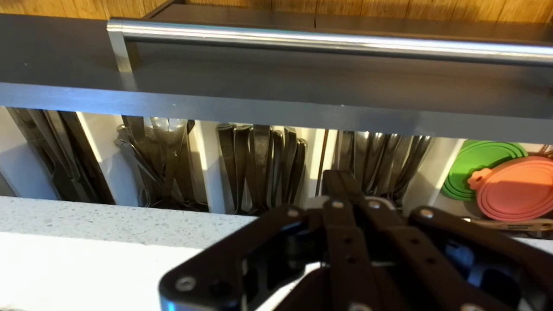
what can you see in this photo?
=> an open drawer with a metal bar handle, metal utensils, white dividers, a green disc and a coral disc, plus a pale countertop and a black gripper.
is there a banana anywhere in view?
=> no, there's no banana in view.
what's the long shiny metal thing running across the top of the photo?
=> a bar handle
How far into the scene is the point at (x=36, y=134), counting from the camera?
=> 377 mm
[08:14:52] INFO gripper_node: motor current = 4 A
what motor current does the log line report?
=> the log reports a motor current of 4 A.
